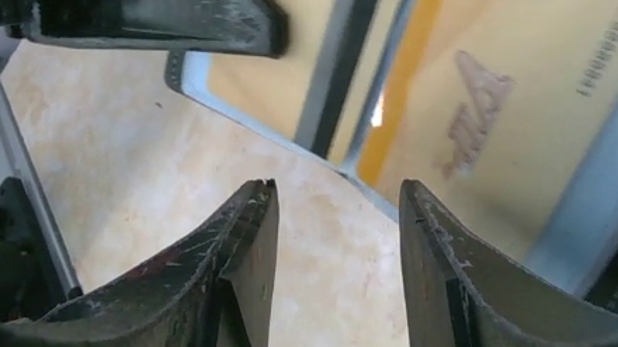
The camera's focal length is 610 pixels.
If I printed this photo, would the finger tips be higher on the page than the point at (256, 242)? Yes.
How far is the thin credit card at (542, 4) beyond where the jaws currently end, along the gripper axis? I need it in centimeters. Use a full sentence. Only counting the approach direction, the thin credit card at (542, 4) is forward of the fingertip plane by 3 cm.
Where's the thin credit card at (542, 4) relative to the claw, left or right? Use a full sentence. To grasp the thin credit card at (542, 4), the jaws have to slide right.
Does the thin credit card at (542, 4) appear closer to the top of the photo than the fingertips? Yes.
